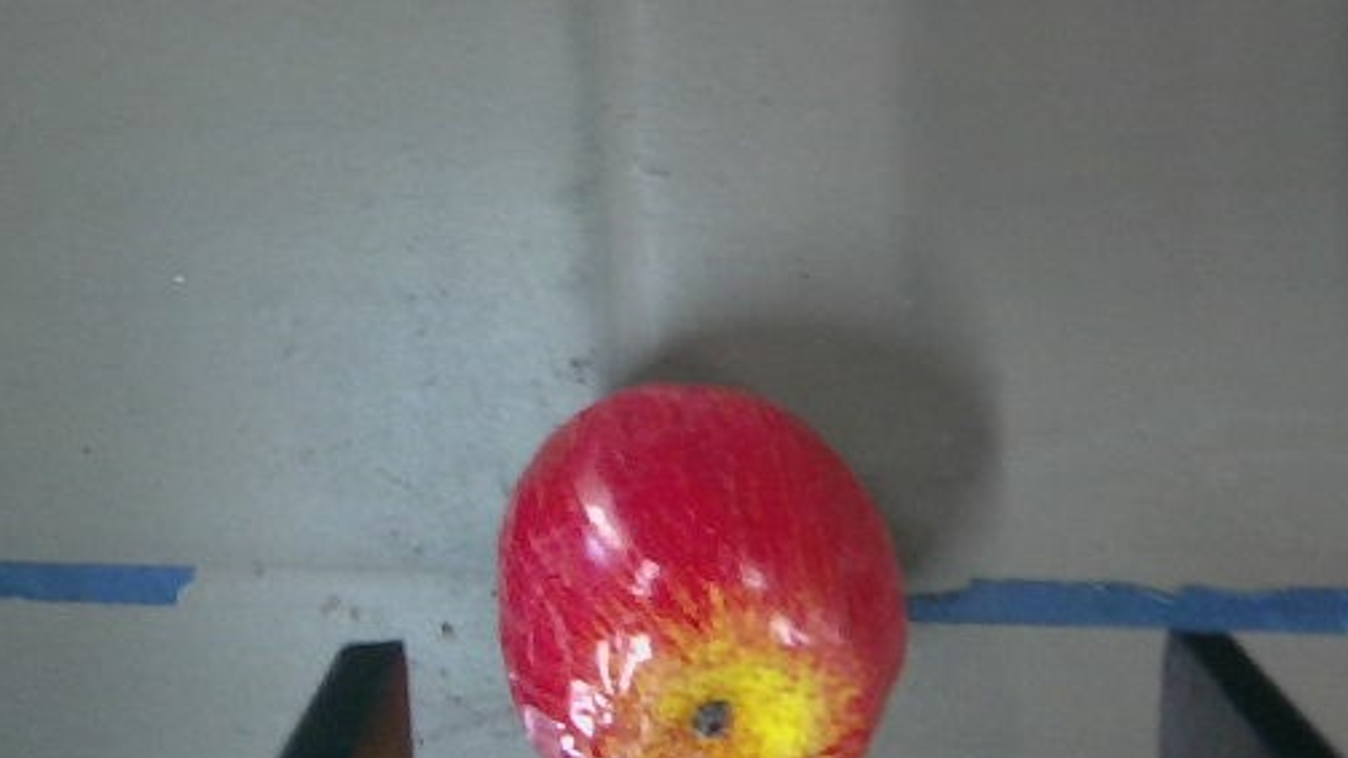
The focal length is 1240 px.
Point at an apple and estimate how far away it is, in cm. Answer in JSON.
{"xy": [700, 577], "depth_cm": 20.8}
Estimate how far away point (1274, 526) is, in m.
0.255
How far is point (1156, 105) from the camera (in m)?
0.248
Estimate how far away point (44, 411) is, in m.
0.298
